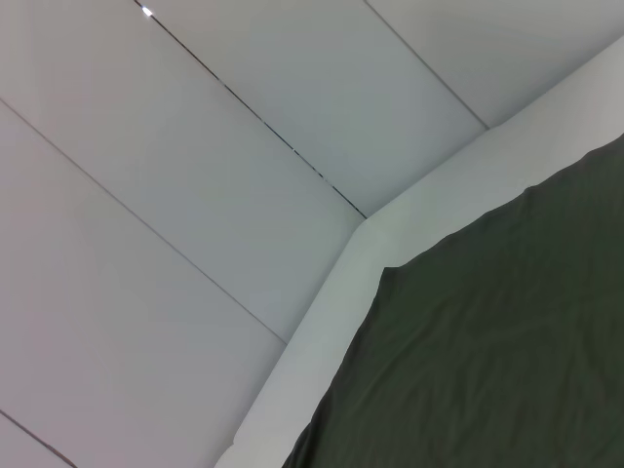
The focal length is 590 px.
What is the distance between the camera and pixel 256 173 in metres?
1.275

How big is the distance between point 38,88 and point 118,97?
14.4 centimetres

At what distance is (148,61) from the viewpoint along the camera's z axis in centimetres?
124.7

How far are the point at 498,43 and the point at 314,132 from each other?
447mm

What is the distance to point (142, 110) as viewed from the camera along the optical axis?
3.914ft

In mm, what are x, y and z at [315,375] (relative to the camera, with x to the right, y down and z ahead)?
(-4, 208, 882)

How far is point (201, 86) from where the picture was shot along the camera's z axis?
50.84 inches

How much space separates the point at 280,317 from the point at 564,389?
2.570 feet

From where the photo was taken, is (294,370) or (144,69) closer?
(294,370)

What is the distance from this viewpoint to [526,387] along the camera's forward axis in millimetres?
459

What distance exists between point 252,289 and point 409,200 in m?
0.357

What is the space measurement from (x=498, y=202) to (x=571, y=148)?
111 millimetres

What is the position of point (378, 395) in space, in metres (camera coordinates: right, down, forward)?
(0.068, 0.176, 0.657)

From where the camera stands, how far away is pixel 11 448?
0.846 m

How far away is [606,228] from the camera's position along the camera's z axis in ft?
1.744

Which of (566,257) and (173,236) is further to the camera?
(173,236)

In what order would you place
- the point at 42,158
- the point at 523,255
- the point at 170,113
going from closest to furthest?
the point at 523,255
the point at 42,158
the point at 170,113

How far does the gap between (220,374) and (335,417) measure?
1.315 ft

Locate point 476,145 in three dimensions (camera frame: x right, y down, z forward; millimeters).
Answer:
(286, -164, 1072)

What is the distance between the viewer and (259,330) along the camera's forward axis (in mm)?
1130

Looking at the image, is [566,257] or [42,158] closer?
[566,257]

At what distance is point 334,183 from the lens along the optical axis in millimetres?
1361

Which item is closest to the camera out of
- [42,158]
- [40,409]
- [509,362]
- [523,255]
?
[509,362]
